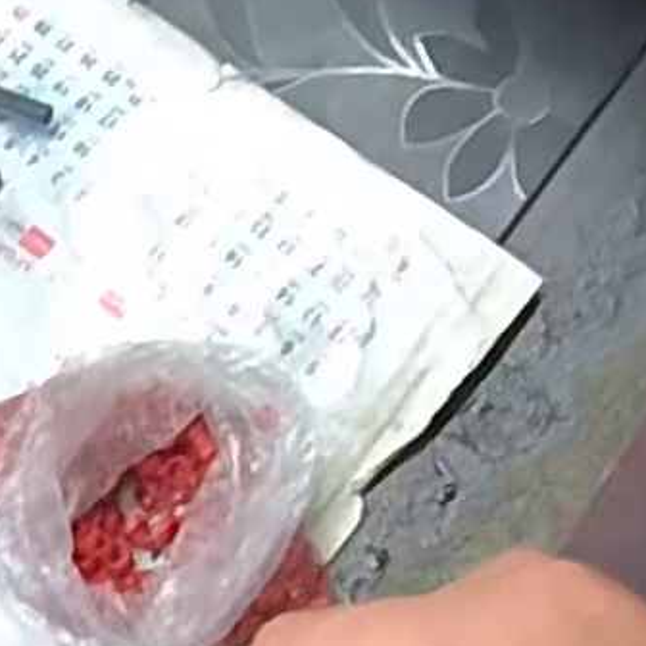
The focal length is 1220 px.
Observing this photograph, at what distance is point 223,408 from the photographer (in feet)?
0.98

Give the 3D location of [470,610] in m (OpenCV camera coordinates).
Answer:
(0.022, 0.042, 0.180)

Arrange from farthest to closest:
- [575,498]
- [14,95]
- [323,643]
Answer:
[14,95], [575,498], [323,643]

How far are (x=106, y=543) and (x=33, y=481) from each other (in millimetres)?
30

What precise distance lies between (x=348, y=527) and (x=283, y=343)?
0.05 m

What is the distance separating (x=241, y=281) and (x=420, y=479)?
0.230ft

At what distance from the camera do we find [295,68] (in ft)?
1.15

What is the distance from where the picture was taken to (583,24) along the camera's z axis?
0.35 meters

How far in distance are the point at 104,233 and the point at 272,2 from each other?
0.287ft

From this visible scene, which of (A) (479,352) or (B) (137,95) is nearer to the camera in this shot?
(A) (479,352)

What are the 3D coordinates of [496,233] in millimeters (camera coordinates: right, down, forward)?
(47, -24, 329)

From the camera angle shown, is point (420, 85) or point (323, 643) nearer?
point (323, 643)

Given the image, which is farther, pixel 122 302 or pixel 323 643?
pixel 122 302

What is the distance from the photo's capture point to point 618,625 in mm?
181

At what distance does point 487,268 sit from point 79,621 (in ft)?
0.46

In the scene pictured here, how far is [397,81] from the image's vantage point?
34.7 centimetres

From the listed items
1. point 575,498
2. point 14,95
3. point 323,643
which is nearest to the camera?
point 323,643

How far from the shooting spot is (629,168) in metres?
0.34

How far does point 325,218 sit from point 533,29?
8.8cm

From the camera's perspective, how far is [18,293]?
32.4 centimetres

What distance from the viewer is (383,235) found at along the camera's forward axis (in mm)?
324

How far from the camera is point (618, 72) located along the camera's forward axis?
34.9 cm

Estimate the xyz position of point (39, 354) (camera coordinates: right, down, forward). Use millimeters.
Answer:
(-75, 8, 319)
